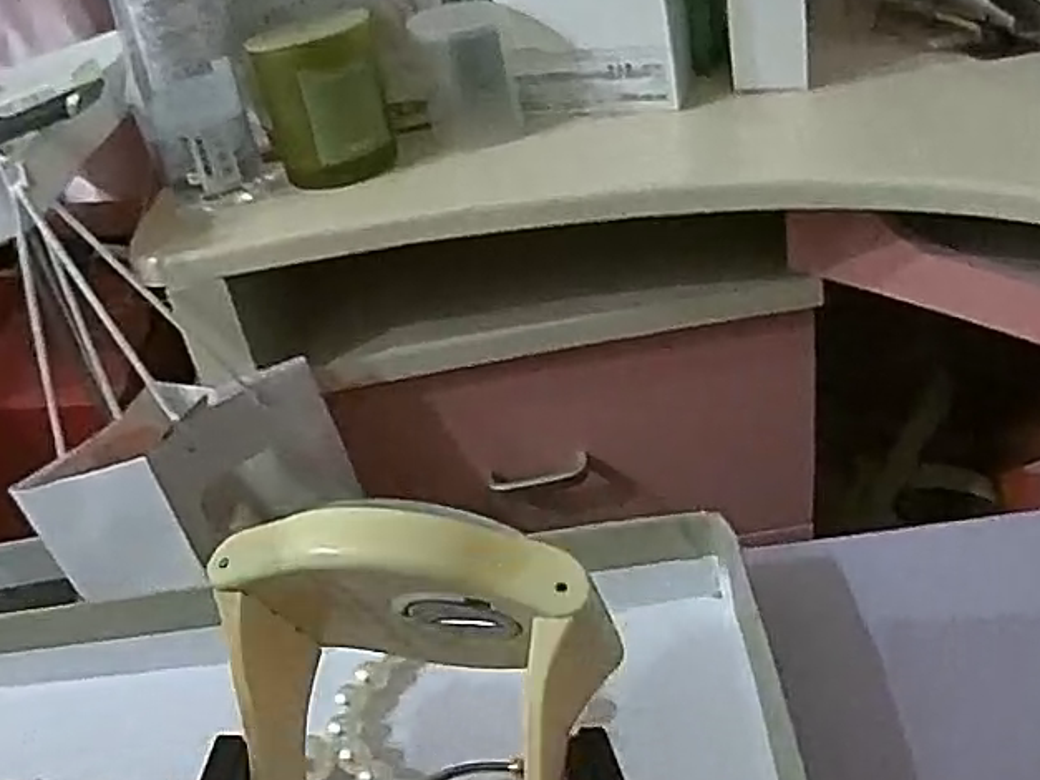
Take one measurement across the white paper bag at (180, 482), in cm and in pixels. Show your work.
Actual span ≈ 19.1 cm
Edge pixels: (53, 554), (322, 403)
Span in the image = √((322 − 53)² + (554 − 403)²) = 308 px
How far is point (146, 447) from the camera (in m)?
0.594
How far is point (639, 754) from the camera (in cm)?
24.5
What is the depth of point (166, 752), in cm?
28.3
